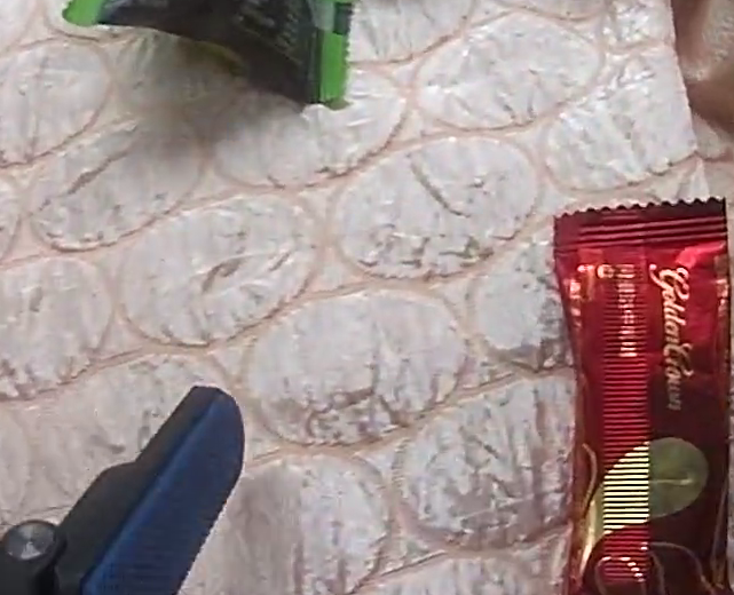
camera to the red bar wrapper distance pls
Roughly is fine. 0.12 metres
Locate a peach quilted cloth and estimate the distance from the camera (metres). <315, 325>, 0.14 metres
